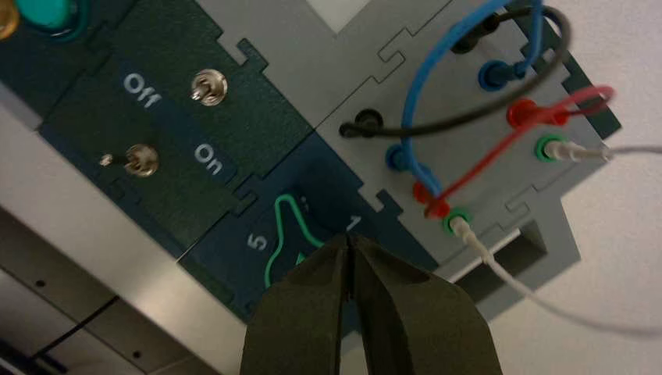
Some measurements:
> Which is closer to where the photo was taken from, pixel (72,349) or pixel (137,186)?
pixel (137,186)
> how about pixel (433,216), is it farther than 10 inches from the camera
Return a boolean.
false
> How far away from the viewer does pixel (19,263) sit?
15.7 inches
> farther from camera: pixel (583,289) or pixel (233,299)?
pixel (583,289)
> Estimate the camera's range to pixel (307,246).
7.0 inches
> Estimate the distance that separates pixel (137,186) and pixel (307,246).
3.8 inches
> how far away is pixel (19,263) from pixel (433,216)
19.2 inches
